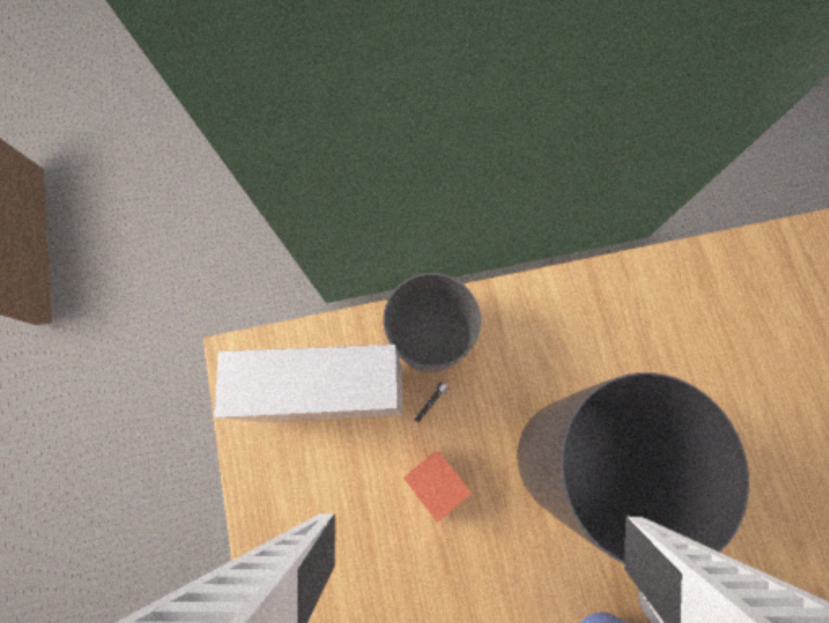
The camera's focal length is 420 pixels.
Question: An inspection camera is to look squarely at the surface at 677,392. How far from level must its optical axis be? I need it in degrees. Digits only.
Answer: 1

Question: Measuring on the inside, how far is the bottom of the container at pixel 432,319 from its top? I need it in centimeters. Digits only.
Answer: 5.0

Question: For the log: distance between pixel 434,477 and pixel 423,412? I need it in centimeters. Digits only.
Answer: 6.3

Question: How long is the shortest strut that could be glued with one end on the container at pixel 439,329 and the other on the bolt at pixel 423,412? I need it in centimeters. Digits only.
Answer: 1.0

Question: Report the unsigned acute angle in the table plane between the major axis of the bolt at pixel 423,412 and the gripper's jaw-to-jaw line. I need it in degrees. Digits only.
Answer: 53

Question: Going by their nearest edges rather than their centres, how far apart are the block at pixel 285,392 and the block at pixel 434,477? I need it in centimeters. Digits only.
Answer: 4.7

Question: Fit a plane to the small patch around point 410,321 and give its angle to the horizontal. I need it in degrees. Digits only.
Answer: 0

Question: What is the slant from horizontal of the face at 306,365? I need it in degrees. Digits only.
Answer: 0

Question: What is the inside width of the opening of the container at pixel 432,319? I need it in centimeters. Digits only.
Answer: 8.5

